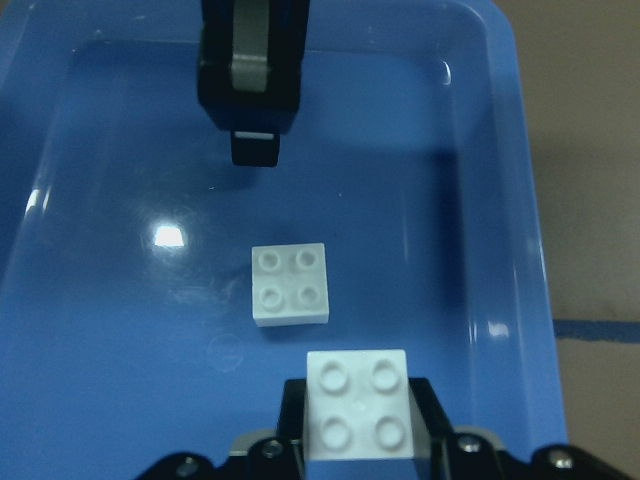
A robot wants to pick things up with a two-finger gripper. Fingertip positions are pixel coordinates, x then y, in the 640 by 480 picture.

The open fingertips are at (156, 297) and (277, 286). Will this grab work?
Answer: No

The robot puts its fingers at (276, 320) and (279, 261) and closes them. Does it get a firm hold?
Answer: No

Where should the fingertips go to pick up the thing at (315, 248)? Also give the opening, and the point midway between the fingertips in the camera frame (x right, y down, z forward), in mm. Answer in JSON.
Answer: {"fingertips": [[231, 292], [350, 286]], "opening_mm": 54, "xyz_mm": [-14, 23, 212]}

